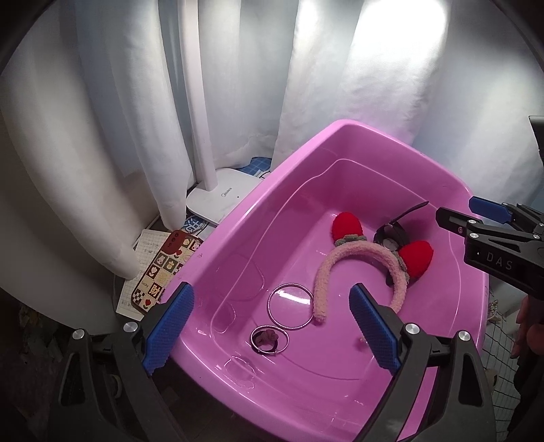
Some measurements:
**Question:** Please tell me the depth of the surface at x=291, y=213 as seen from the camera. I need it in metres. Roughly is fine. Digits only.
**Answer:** 0.25

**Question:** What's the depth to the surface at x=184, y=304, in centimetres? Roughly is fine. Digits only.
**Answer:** 10

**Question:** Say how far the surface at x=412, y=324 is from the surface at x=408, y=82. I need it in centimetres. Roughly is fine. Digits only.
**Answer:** 28

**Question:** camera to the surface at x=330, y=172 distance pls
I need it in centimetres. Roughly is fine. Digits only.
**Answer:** 31

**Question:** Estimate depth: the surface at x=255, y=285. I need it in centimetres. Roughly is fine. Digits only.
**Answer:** 25

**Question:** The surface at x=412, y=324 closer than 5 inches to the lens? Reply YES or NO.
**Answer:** YES

